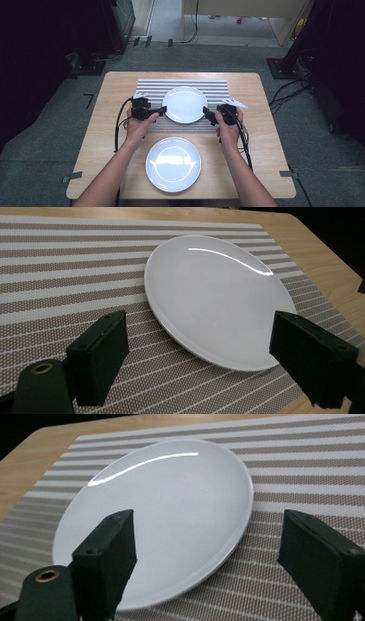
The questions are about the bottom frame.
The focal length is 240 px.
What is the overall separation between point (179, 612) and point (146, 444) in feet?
0.805

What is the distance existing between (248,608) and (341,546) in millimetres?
108

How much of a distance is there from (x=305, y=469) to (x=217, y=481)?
0.276 ft

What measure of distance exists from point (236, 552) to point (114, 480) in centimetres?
17.9

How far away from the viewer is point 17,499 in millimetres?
359

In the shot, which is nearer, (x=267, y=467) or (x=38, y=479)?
(x=267, y=467)

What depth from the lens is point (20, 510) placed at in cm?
33.7

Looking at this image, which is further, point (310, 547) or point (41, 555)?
point (41, 555)

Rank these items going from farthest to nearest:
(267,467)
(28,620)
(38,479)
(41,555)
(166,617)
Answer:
(38,479)
(41,555)
(267,467)
(166,617)
(28,620)

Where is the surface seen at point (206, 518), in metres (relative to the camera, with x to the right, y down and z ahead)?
(0.022, 0.001, 0.216)

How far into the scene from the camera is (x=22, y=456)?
45.9 centimetres

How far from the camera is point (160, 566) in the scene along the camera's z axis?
19.9cm

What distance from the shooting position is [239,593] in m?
0.170

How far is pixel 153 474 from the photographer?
0.283 meters

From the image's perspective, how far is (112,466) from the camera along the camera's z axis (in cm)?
29.8

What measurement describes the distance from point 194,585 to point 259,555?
0.184 feet

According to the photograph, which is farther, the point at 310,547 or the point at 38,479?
the point at 38,479

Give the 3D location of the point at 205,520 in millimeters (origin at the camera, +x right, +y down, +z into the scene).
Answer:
(21, 3, 215)

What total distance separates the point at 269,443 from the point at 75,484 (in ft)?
0.844

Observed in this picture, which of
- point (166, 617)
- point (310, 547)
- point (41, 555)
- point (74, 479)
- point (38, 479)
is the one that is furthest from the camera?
point (38, 479)

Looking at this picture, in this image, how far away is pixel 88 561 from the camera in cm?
6.9

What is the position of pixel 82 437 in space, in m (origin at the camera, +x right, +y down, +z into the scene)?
(-0.179, -0.144, 0.427)

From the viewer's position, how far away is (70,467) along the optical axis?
37.1 centimetres
